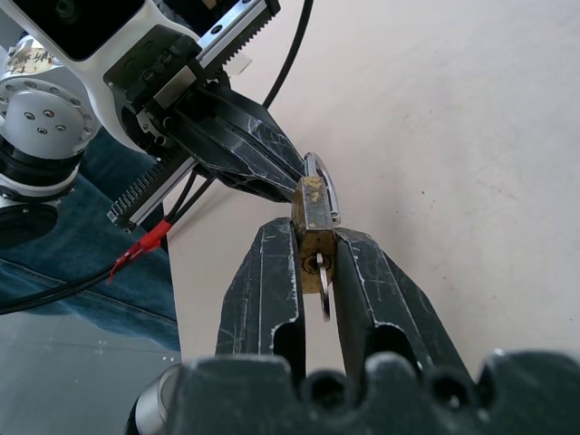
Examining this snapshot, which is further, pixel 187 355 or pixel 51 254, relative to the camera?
pixel 51 254

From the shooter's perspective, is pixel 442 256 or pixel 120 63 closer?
pixel 120 63

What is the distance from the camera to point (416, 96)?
254mm

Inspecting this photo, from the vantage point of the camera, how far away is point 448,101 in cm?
23.5

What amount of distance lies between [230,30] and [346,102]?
17.1 centimetres

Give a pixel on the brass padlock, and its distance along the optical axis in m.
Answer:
(313, 236), 0.087 m

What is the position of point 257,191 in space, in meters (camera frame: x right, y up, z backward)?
(-0.010, 0.009, -0.134)

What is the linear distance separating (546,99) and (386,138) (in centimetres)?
9.1

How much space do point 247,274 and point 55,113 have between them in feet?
0.66

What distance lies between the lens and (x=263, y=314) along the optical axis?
0.06 m

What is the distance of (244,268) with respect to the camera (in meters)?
0.07

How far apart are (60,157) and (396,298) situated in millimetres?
254

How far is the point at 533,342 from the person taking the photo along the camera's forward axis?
14.1 centimetres

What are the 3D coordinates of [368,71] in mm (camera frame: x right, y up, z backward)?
(70, 124, -305)

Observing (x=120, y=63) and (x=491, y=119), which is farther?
(x=491, y=119)

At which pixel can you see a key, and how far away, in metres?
[318,264], 0.090 metres

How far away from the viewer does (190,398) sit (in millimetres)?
47

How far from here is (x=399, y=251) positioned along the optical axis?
193 mm

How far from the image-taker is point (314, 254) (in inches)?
3.55
